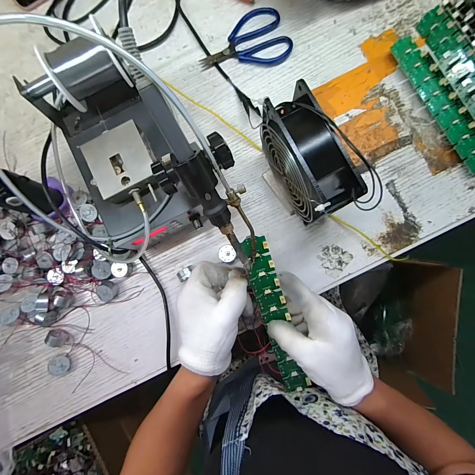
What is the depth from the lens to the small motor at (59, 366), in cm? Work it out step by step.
Edge pixels: (47, 365), (71, 365)
Real size across the line of sight ≈ 3.1 cm
Size in pixels = 71 - 47 = 24 px
Focal length ≈ 260 px
Depth = focal length * real size / size in pixels = 260 * 3.1 / 24 = 33.6 cm
